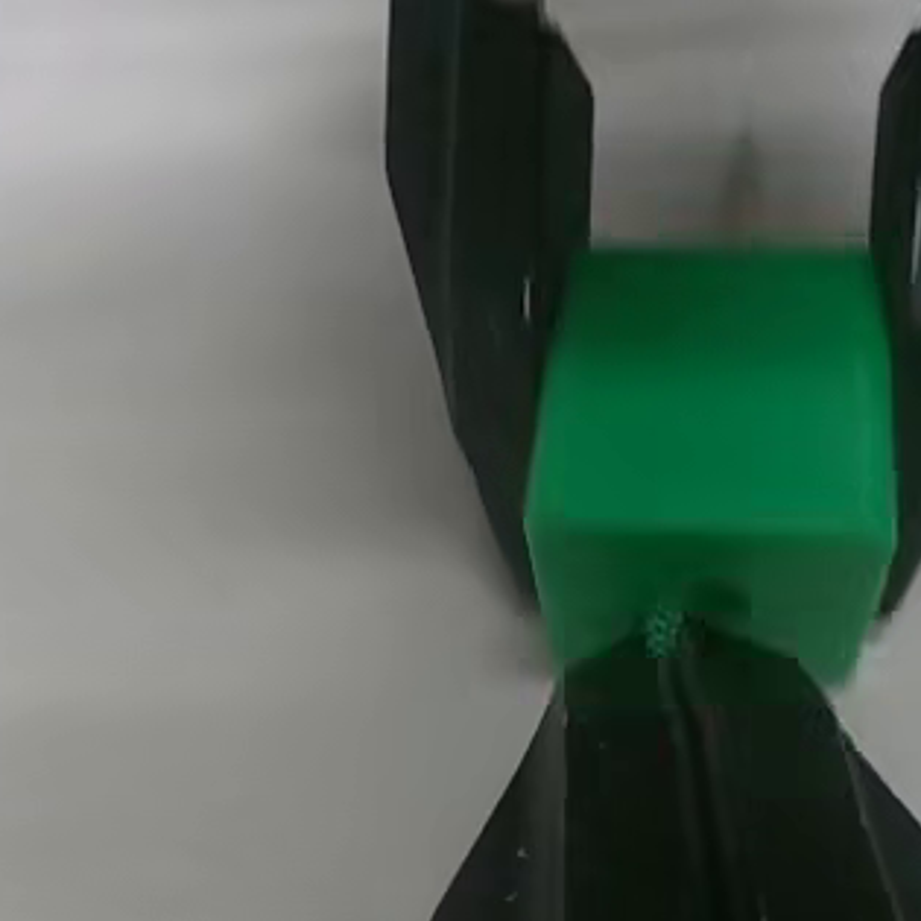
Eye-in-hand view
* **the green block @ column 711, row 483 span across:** 1.1 in
